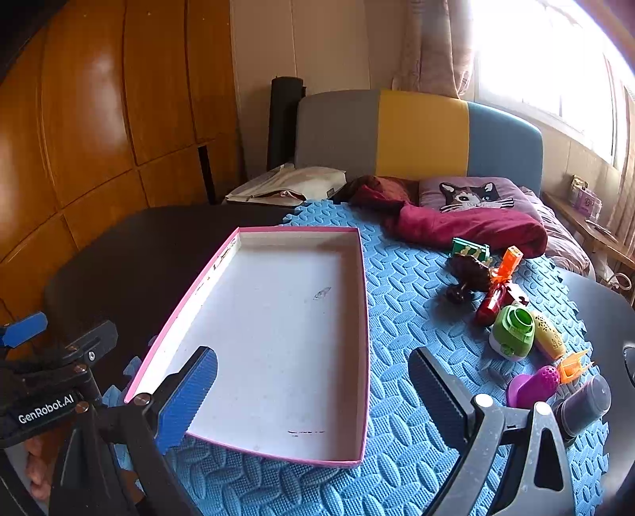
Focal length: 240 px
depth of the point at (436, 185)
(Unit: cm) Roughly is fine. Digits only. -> 73
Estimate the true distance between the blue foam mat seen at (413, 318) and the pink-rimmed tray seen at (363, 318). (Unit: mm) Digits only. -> 69
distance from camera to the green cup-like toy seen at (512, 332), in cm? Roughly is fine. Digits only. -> 17
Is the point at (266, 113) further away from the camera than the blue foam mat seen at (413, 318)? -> yes
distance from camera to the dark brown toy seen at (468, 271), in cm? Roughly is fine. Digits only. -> 24
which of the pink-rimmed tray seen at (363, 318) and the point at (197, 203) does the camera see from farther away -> point at (197, 203)
